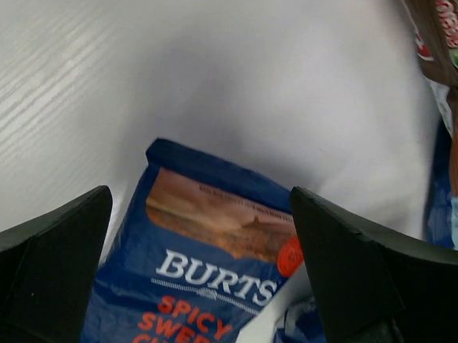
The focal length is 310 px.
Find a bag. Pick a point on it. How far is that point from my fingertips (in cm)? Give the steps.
Where the fingertips would meet: at (202, 196), depth: about 14.9 cm
Bag: at (206, 247), depth: about 17.8 cm
Ahead = object depth - fingertip depth = 17.8 - 14.9 = 2.9 cm
Right of the fingertips: about 0.2 cm
Down from the fingertips: about 3.4 cm
Distance = sqrt(ahead^2 + right^2 + down^2) = sqrt(2.9^2 + 0.2^2 + 3.4^2) = 4.5 cm
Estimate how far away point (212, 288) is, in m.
0.19
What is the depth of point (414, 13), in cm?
17.7
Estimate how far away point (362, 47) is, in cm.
20.5
